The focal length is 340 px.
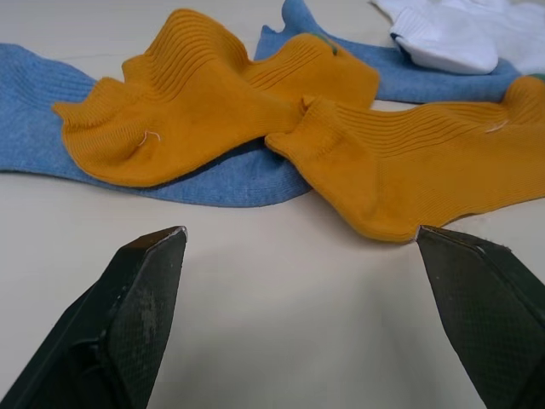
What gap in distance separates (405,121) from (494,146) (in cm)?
4.8

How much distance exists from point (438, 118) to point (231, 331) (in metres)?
0.15

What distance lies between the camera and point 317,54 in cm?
19.3

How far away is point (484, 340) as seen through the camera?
70mm

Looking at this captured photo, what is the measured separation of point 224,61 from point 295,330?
0.12 meters

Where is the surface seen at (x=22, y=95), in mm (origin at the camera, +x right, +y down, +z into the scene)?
(-127, -55, 168)

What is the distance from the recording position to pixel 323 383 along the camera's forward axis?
96mm

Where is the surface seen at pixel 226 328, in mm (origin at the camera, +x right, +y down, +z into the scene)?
(-14, 39, 105)

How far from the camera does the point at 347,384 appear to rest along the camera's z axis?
9.6cm

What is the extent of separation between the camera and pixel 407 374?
0.10m

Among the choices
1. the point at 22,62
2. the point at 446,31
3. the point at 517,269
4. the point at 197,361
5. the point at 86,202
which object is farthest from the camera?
the point at 446,31

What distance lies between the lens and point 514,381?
61mm

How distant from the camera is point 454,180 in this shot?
15.8 centimetres

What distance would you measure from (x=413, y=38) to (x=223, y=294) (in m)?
0.24

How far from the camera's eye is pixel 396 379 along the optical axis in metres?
0.10

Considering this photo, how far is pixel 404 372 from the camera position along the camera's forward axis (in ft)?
0.32

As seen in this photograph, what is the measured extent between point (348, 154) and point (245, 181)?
4.8cm

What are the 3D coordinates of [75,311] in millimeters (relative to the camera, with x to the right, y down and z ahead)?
(-36, 20, 61)

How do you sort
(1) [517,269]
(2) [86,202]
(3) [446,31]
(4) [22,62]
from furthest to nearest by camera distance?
(3) [446,31]
(4) [22,62]
(2) [86,202]
(1) [517,269]

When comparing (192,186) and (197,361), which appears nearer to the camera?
(197,361)

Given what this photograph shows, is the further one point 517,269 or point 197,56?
point 197,56

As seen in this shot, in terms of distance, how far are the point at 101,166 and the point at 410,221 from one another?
13.0 centimetres

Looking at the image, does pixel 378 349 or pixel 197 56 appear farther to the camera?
pixel 197 56
